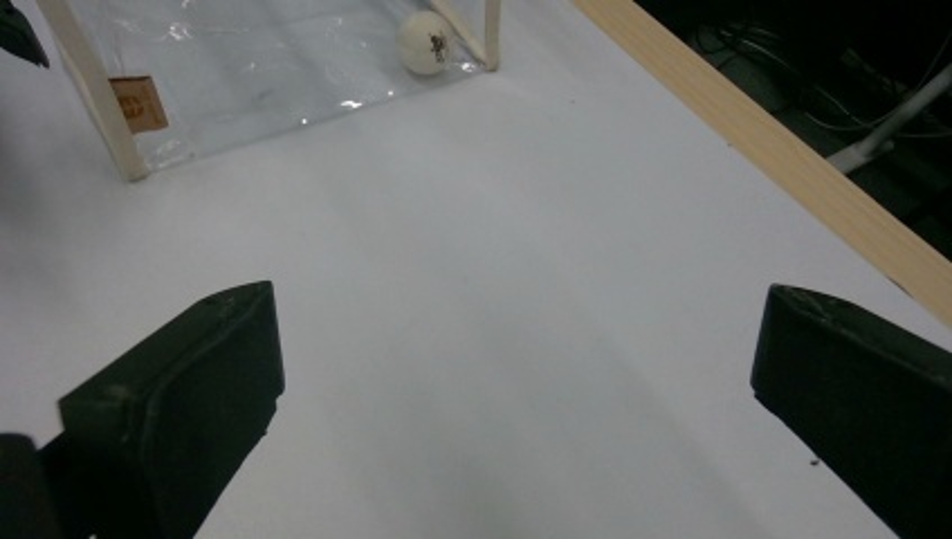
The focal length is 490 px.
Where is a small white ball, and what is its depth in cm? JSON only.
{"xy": [425, 43], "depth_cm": 32.2}
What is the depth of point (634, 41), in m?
0.44
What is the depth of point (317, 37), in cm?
35.2
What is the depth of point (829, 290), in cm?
29.5
